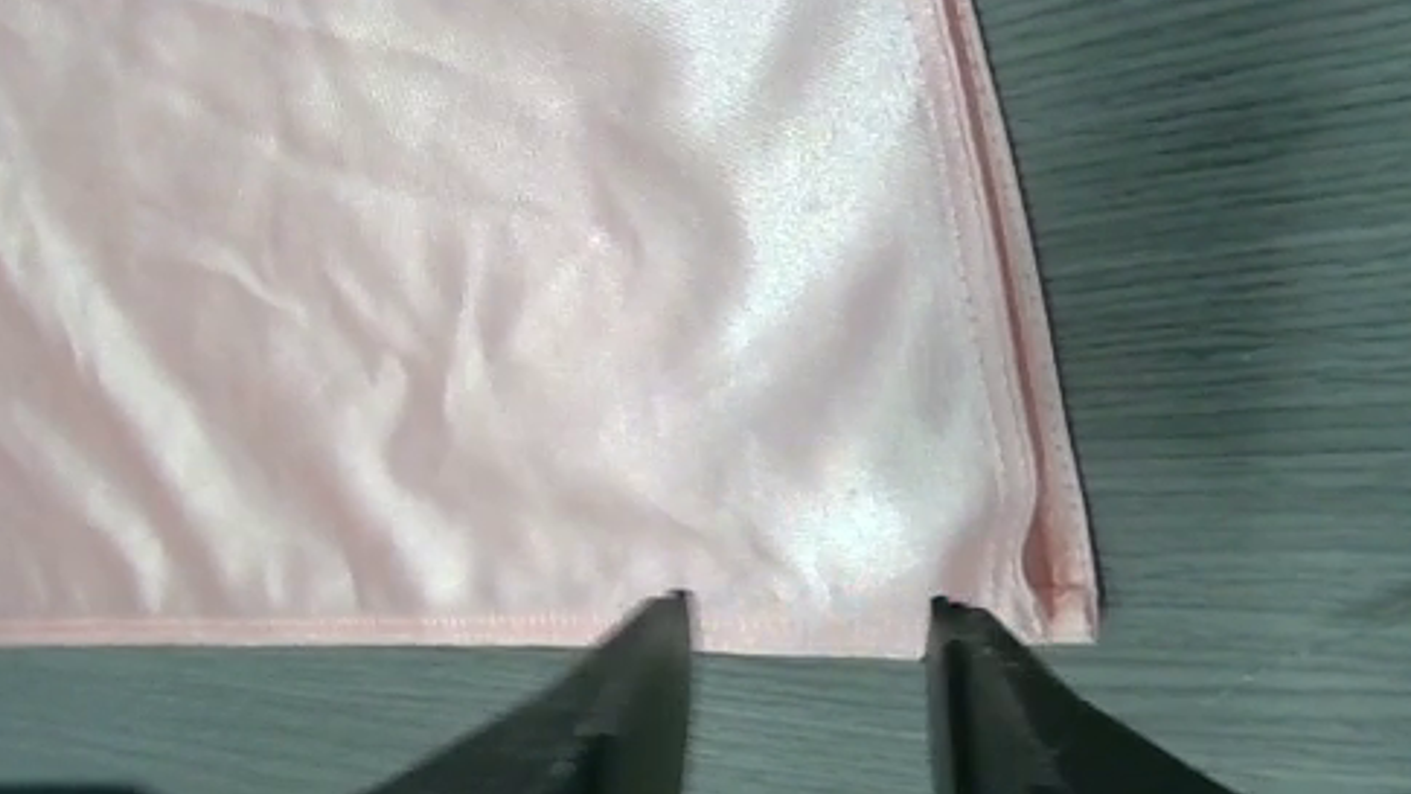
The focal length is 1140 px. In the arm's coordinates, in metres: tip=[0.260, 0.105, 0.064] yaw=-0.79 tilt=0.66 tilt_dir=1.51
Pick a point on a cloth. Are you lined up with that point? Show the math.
Cloth: at (461, 213)
Where the gripper would land if lowered vertically: (959, 492)
Error right in the picture ≈ -0.103 m
Error up in the picture ≈ 0.038 m
Picture right, in the arm's axes = (cos(yaw), sin(yaw)) = (cos(-0.79), sin(-0.79)) = (0.704, -0.710)
Picture up, in the arm's axes = (-sin(yaw), cos(yaw)) = (0.710, 0.704)
Move = error right * picture right + error up * picture up = -0.103 * (0.704, -0.710) + 0.038 * (0.710, 0.704) = (-0.046, 0.100) m
New position = tip + move = (0.260, 0.105) + (-0.046, 0.100) = (0.214, 0.205) m
Distance to move = sqrt((-0.046)^2 + 0.100^2) = 0.110 m
Lined up (within 0.02 m)? 0.110 >= 0.02, so no
